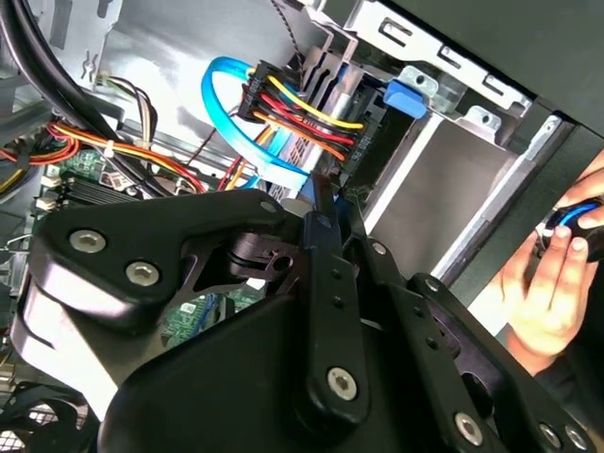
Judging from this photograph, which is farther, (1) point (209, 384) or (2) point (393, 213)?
(2) point (393, 213)

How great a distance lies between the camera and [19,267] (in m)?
0.297

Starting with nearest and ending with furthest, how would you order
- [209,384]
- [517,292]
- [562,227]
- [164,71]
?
[209,384] < [164,71] < [562,227] < [517,292]

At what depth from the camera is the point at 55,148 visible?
10.36 inches

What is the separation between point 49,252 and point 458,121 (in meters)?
0.161

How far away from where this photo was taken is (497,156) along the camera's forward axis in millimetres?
193

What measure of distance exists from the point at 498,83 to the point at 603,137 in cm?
5.4

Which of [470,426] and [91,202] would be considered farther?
[91,202]

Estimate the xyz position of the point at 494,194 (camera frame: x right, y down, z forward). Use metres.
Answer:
(0.088, -0.013, 0.168)

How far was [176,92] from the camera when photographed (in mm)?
286

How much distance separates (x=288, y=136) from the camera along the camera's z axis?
0.229m

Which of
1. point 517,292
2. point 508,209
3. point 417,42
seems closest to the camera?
point 417,42

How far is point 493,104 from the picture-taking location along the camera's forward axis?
6.06 inches

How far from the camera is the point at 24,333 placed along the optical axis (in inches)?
2.99

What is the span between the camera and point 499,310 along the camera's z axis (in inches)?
17.48

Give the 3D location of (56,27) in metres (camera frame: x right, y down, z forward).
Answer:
(-0.136, -0.109, 0.205)

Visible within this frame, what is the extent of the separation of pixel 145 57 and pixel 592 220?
40.5 cm

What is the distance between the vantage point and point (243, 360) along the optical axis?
67 mm

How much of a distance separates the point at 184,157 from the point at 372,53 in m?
0.196

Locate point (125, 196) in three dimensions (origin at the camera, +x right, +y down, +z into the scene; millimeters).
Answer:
(-139, -22, 295)

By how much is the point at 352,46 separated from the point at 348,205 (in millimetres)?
83

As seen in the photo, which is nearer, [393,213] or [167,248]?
[167,248]
